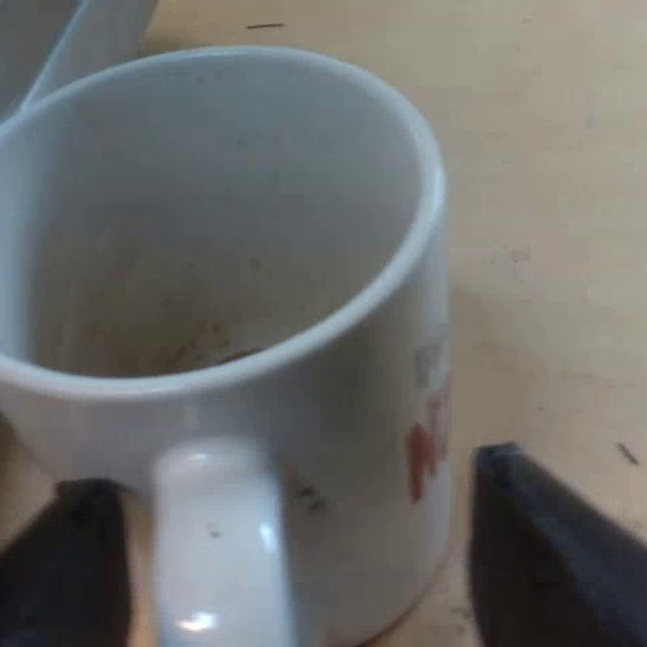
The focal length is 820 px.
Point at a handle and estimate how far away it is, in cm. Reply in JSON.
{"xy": [221, 580], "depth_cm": 10.1}
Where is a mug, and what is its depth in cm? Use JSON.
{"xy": [183, 263], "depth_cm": 18.4}
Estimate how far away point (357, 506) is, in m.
0.135
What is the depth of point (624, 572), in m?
0.083
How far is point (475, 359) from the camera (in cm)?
22.4
